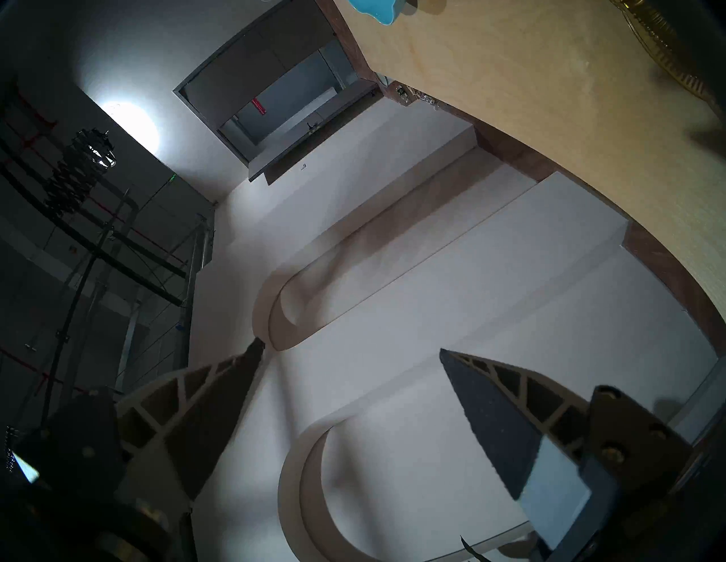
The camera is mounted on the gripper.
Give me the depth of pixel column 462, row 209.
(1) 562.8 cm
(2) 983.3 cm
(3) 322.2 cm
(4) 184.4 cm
(4) 184.4 cm
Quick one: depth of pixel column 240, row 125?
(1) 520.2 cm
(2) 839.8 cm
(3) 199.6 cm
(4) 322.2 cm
(1) 520.2 cm
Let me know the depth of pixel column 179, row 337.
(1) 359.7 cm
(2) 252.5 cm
(2) 252.5 cm
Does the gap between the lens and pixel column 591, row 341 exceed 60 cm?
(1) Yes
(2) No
(1) Yes
